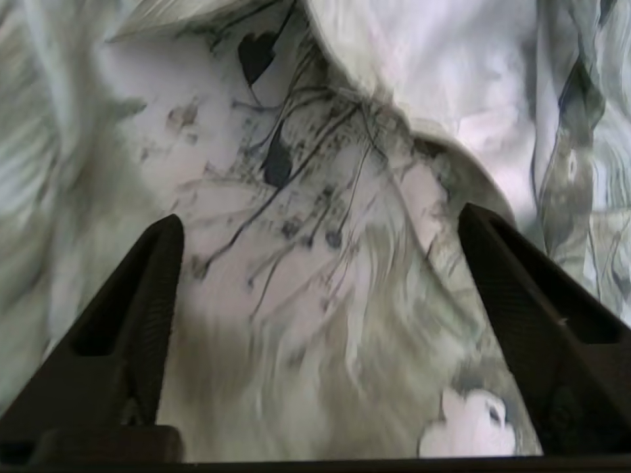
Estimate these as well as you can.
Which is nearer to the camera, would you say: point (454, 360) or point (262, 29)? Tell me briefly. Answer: Point (262, 29), by the look of it.
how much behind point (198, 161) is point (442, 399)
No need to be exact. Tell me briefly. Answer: Point (442, 399) sits 0.04 meters further back.
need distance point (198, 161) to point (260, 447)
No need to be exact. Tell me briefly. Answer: The distance is about 0.11 meters.
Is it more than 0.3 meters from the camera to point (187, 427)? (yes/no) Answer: No.
